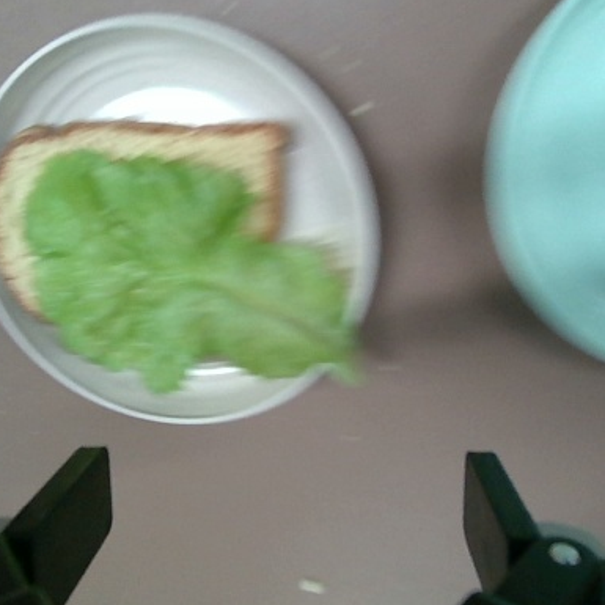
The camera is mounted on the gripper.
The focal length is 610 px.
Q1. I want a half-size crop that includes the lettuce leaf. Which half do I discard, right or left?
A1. Right

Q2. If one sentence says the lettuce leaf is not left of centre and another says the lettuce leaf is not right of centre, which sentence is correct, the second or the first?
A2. The second

